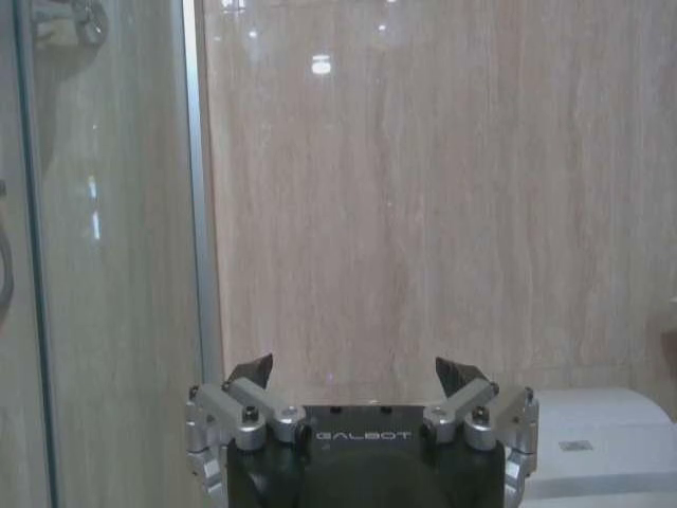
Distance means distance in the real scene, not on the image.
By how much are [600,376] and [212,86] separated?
3.129 feet

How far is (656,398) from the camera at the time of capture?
735mm

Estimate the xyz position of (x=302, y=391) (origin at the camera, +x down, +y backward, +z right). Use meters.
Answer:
(0.207, -0.732, -0.088)

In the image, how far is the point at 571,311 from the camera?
72.9 cm

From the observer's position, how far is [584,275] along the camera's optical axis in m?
0.726

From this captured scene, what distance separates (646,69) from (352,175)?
2.084 ft

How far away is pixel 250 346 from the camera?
0.730m

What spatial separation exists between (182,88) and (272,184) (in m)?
0.218

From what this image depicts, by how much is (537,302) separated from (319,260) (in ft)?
1.537

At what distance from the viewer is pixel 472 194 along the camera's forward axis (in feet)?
2.351

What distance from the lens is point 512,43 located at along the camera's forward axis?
71.2cm

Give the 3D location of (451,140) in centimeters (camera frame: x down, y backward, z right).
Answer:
(-19.0, -71.3, 22.5)

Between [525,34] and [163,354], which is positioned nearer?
[163,354]

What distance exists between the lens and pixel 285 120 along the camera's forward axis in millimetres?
726

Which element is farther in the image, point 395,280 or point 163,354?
point 395,280

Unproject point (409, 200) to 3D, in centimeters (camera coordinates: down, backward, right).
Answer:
(-9.5, -71.8, 13.9)

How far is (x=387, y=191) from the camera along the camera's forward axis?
718 millimetres

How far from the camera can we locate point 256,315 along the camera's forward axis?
72.8 cm

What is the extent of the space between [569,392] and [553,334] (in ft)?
0.329

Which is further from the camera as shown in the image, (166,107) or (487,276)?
(487,276)

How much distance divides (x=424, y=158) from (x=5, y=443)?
1.000 m
